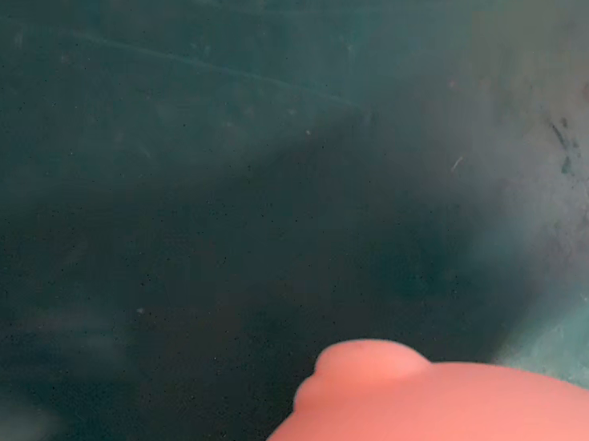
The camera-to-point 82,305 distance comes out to 11.7 cm.
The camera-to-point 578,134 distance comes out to 15.3 cm.
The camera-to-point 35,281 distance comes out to 11.4 cm.
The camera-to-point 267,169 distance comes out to 12.4 cm.
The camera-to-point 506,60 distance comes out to 14.0 cm.
